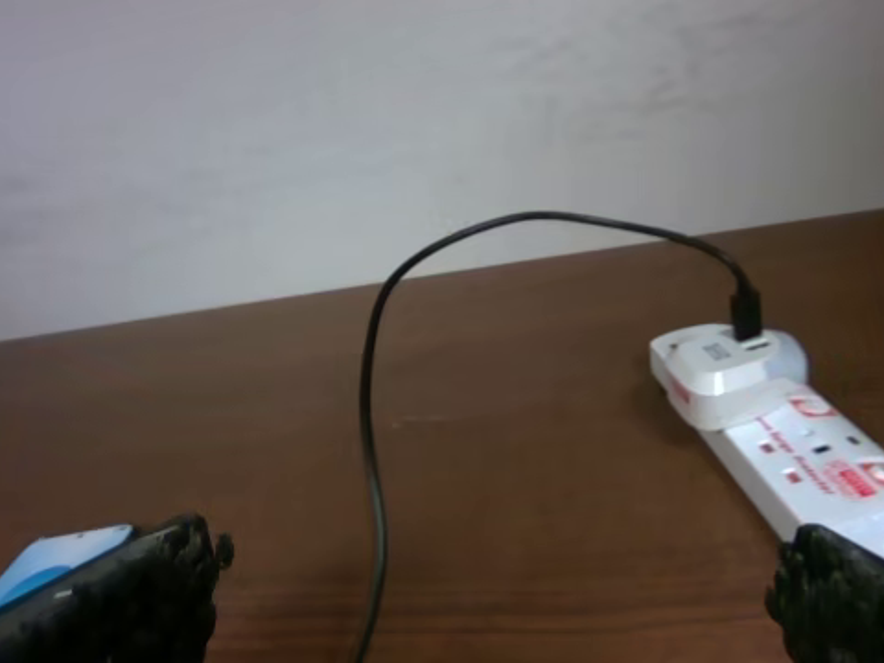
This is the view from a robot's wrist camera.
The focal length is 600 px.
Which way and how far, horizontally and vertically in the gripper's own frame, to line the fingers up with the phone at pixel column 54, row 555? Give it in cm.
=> Left 26.9 centimetres, down 19.6 centimetres.
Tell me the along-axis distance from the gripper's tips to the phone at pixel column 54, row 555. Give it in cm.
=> 19.0 centimetres.
